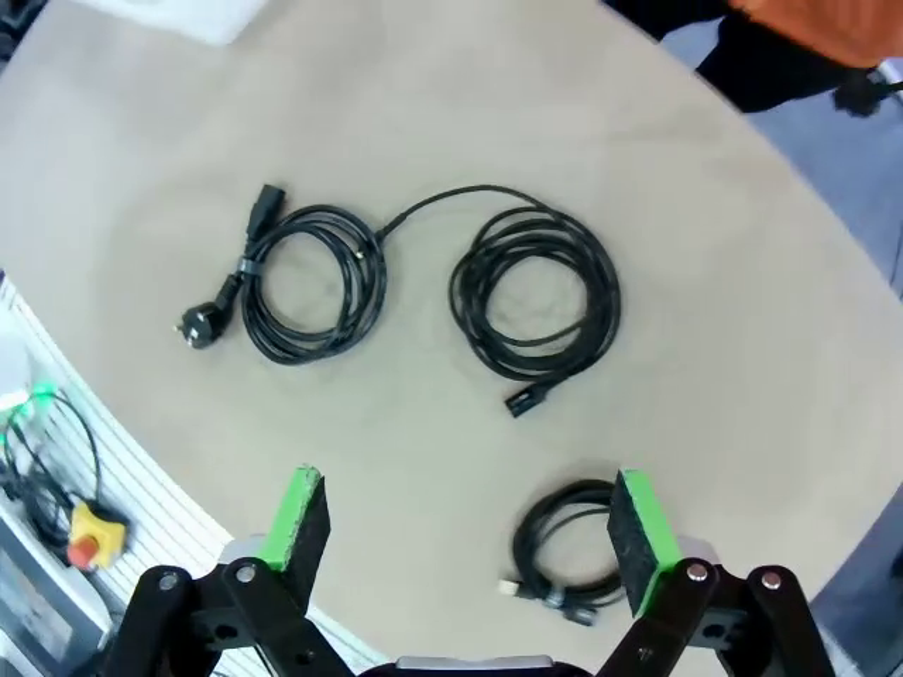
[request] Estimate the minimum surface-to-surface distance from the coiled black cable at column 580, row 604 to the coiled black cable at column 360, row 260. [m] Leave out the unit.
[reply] 0.193
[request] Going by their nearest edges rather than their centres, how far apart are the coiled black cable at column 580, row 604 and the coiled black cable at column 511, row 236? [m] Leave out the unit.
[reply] 0.071
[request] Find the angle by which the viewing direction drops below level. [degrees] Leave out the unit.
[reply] 84
